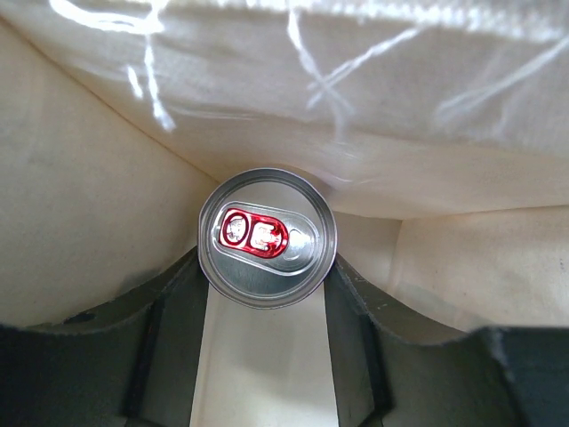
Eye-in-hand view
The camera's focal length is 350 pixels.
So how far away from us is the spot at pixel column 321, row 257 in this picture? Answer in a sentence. In camera coordinates, the spot at pixel column 321, row 257 has a depth of 0.126 m.
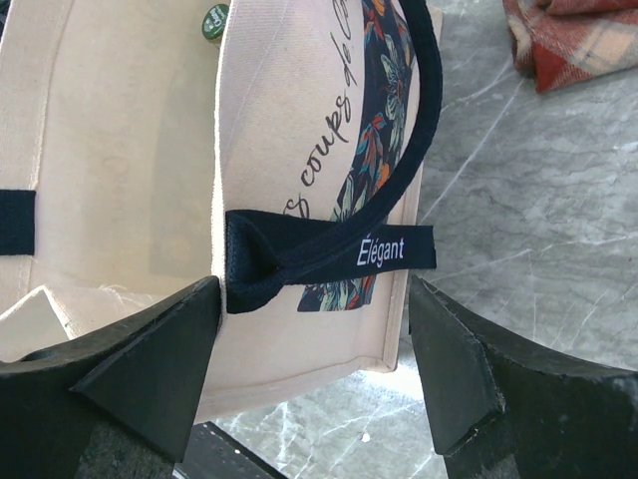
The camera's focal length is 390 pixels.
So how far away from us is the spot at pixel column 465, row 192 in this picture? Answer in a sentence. In camera coordinates, the spot at pixel column 465, row 192 has a depth of 0.333 m.
